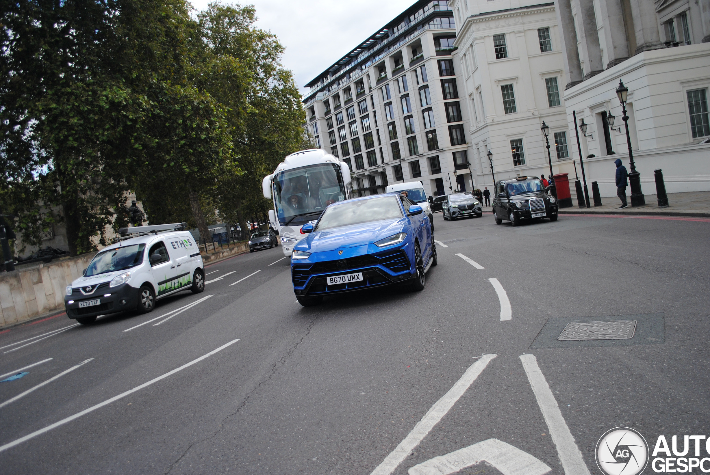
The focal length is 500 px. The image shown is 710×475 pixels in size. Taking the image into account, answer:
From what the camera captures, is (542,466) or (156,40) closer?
(542,466)

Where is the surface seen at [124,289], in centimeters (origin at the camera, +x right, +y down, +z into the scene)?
(-513, 116, 1118)

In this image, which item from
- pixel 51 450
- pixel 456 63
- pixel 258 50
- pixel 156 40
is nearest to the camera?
pixel 51 450

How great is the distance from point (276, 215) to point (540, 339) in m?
13.3

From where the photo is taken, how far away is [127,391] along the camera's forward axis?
17.4ft

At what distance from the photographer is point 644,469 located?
2.58 m

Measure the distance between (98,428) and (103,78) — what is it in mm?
18227

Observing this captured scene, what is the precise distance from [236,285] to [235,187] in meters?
30.2

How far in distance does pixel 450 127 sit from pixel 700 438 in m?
72.8

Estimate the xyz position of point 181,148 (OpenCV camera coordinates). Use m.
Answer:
(-7.39, -3.79, 21.34)

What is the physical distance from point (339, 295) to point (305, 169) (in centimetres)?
902

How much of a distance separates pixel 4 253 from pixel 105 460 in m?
14.6

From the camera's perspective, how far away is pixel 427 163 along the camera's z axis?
75.6 metres

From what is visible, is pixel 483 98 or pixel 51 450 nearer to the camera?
pixel 51 450

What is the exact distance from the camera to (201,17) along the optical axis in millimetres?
38603

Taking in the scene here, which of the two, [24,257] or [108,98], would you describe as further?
[24,257]

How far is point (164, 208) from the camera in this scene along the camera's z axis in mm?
42949

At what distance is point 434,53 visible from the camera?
7023 cm

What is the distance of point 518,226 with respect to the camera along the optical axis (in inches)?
757

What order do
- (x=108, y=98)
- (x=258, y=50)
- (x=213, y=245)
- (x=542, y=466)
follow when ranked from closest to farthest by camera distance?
(x=542, y=466), (x=108, y=98), (x=213, y=245), (x=258, y=50)

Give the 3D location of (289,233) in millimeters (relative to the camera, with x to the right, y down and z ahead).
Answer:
(-2149, -143, 16491)

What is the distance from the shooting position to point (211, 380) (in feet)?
16.8

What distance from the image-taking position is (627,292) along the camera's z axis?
20.1 feet
